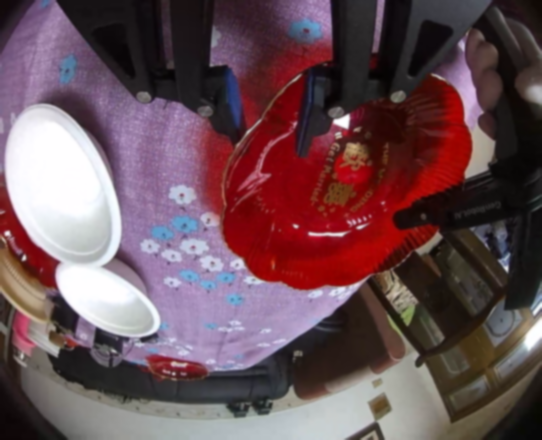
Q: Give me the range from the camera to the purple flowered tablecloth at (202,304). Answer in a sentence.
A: From where the picture was taken, the purple flowered tablecloth at (202,304) is about 23.8 centimeters away.
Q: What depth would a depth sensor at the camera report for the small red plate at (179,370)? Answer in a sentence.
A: The small red plate at (179,370) lies at roughly 40.2 centimeters from the camera.
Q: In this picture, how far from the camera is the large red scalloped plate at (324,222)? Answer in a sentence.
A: The camera sees the large red scalloped plate at (324,222) at a depth of 18.9 centimeters.
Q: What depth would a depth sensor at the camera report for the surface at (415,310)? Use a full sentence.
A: The camera's distance to the surface at (415,310) comes out to 219.0 centimeters.
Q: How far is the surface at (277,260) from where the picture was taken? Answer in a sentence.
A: From the viewpoint of this photo, the surface at (277,260) is 16.9 centimeters away.
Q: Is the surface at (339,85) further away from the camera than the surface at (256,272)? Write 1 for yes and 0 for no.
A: 0
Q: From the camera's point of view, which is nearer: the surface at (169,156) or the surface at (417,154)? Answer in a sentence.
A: When the surface at (169,156) and the surface at (417,154) are compared by distance to the camera, the closer is the surface at (169,156).
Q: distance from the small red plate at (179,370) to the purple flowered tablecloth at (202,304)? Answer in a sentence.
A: The 3D distance between the small red plate at (179,370) and the purple flowered tablecloth at (202,304) comes to 41.2 centimeters.
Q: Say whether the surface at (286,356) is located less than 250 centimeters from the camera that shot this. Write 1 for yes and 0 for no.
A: 1
